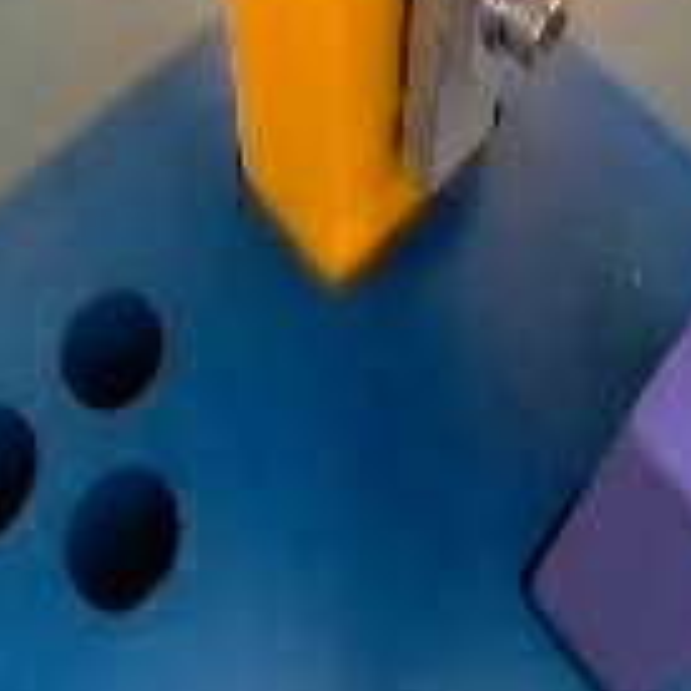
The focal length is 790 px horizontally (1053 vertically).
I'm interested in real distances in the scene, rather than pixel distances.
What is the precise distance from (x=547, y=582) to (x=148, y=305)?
0.260 ft

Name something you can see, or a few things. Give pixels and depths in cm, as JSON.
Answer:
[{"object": "blue board", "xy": [17, 209], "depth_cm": 15.4}]

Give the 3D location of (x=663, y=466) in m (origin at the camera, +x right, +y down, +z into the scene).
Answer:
(0.033, 0.009, 0.083)

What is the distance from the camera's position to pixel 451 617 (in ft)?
0.419

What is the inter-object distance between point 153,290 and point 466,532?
0.066 metres

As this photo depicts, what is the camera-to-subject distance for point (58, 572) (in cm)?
13.0

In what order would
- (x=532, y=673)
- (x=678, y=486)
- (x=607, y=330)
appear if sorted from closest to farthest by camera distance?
1. (x=678, y=486)
2. (x=532, y=673)
3. (x=607, y=330)

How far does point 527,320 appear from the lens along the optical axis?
0.479 ft

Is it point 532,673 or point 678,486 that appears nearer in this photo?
point 678,486

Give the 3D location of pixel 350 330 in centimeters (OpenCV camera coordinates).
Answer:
(0.1, -0.2, 14.5)

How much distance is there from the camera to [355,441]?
0.138m

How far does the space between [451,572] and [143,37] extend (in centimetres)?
16.5

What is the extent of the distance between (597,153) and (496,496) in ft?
0.198

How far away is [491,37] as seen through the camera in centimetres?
11.6

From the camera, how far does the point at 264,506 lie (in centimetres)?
13.4

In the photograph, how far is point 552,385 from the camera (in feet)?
0.464

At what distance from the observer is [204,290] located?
0.487ft
